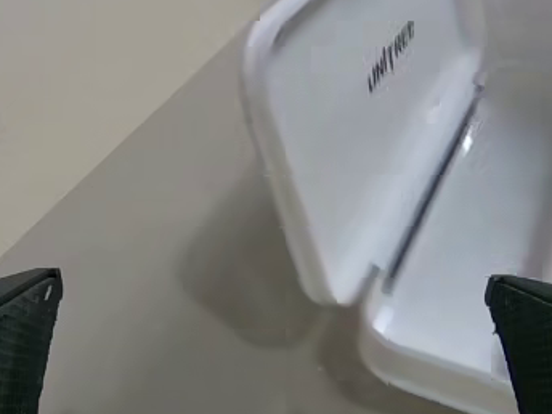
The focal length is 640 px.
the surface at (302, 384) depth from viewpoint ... 218mm
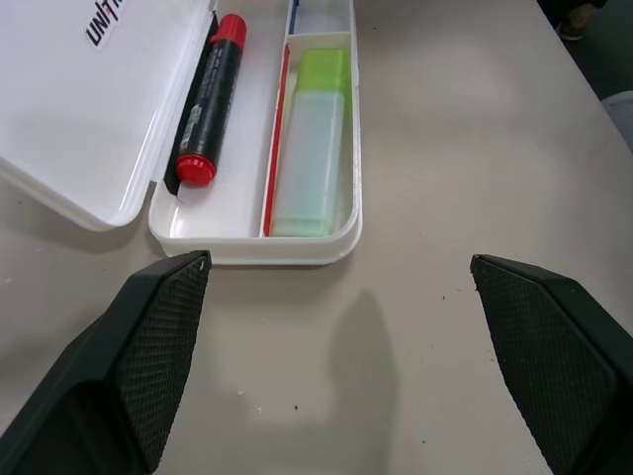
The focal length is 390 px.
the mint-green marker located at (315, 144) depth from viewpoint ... 180mm
